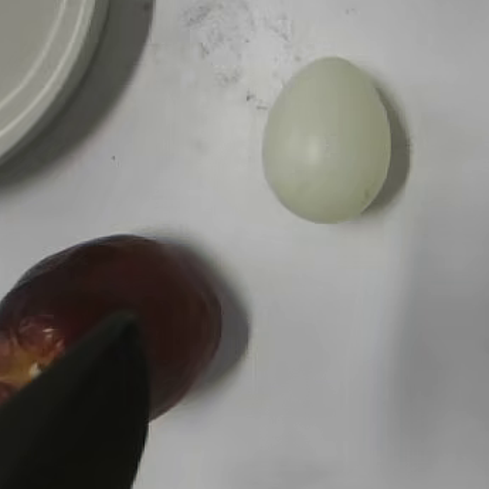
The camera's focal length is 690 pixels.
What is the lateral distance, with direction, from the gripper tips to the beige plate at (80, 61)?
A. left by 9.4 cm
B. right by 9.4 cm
A

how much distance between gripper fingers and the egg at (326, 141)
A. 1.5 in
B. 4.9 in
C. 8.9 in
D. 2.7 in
B

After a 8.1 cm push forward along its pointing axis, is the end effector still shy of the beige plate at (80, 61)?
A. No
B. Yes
B

